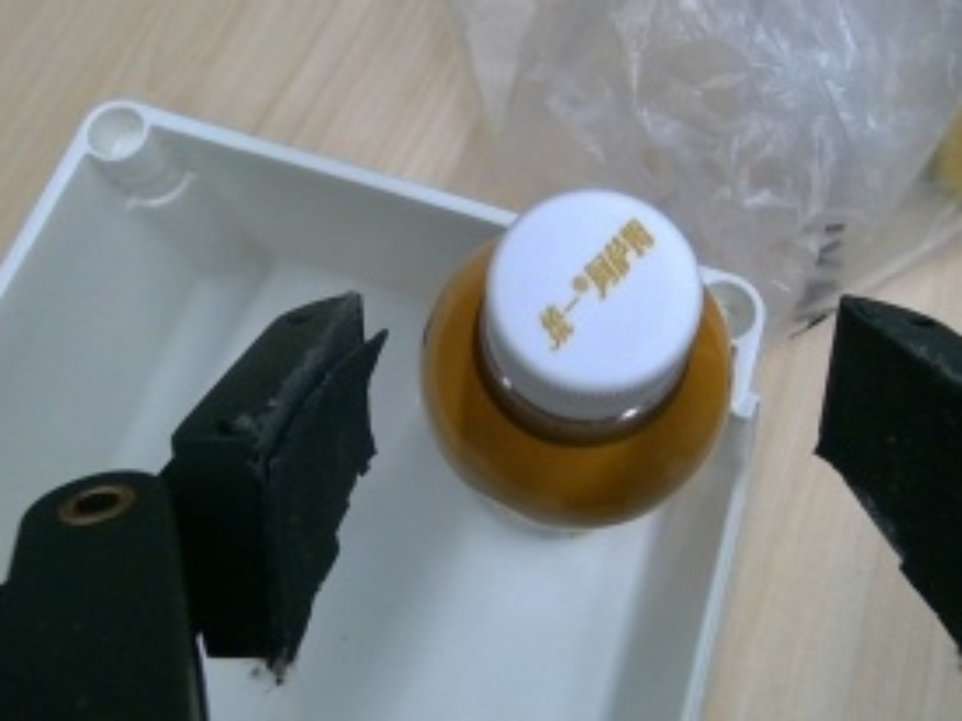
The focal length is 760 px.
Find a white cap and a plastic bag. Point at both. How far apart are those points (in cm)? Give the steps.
White cap: at (589, 316), depth ≈ 10.2 cm
Plastic bag: at (806, 61), depth ≈ 22.3 cm
Gap in the image plane ≈ 10.3 cm
Depth gap = 22.3 - 10.2 = 12.1 cm
Distance = √(gap in the image plane² + depth gap²) = √(10.3² + 12.1²) = 15.9 cm
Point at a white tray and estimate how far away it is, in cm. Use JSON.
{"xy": [487, 621], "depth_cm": 24.5}
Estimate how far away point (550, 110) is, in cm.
22.5
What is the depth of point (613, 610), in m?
0.246
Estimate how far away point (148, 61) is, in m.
0.312
